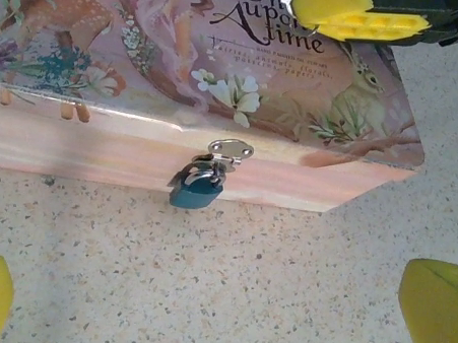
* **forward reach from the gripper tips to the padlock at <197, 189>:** 11 centimeters
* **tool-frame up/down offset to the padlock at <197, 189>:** down by 5 centimeters
